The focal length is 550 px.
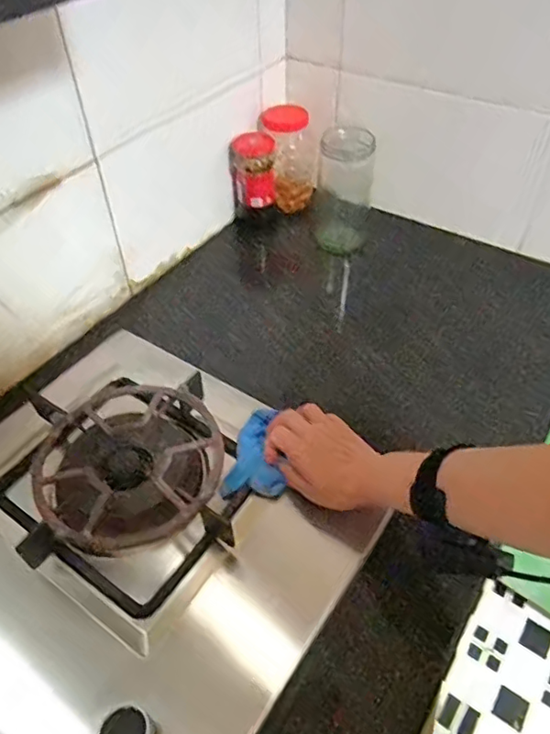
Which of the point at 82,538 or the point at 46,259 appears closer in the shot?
the point at 82,538

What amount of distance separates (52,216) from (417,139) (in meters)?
0.604

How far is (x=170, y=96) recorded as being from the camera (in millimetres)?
849

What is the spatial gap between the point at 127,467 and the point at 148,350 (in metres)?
0.193

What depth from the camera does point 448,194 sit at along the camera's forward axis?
968mm

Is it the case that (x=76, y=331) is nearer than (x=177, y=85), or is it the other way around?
(x=76, y=331)

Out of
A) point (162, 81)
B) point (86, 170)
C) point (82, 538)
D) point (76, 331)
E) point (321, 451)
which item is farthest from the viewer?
point (162, 81)

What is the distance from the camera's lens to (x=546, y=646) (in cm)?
114.2

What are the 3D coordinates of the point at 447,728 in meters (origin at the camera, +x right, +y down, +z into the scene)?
(0.328, 0.685, 1.052)

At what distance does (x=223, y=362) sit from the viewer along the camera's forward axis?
0.944m

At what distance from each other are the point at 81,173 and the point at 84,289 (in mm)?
149

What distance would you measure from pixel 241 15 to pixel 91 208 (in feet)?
1.204

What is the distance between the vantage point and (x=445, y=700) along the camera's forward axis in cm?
107.9

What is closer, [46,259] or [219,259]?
[46,259]

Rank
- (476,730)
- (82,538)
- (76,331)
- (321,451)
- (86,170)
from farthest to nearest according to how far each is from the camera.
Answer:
(476,730)
(76,331)
(86,170)
(321,451)
(82,538)

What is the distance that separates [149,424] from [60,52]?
398 mm

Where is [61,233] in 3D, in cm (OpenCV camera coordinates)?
(-25.4, -15.9, 66.2)

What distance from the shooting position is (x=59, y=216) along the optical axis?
2.129 ft

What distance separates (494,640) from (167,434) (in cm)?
95.1

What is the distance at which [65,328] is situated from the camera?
2.355 ft

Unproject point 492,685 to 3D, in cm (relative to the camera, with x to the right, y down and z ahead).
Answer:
(43.0, 63.0, 109.7)

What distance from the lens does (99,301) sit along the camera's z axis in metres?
0.754

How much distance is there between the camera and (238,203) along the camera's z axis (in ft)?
2.972
